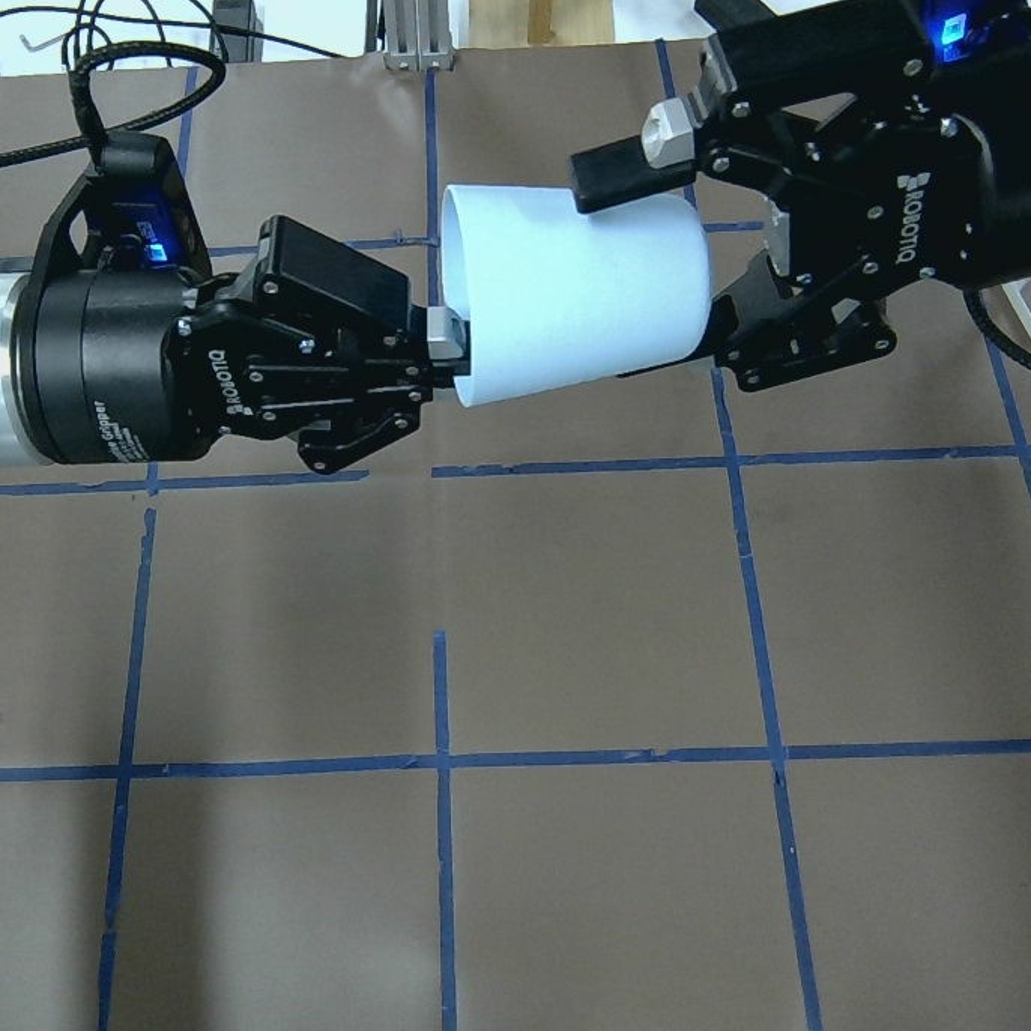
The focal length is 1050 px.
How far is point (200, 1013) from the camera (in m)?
0.723
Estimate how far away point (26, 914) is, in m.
0.756
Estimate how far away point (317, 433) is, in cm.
43.6
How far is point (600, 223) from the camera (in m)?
0.347
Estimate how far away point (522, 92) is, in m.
1.048
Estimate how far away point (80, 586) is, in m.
0.862
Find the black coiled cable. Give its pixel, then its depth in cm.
(110, 0), 122.9 cm
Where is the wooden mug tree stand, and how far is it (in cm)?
(544, 11), 116.1 cm
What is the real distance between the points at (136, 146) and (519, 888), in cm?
56.4
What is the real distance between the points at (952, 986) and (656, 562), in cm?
34.9
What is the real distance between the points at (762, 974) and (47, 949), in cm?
49.9
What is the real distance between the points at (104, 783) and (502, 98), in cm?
73.7
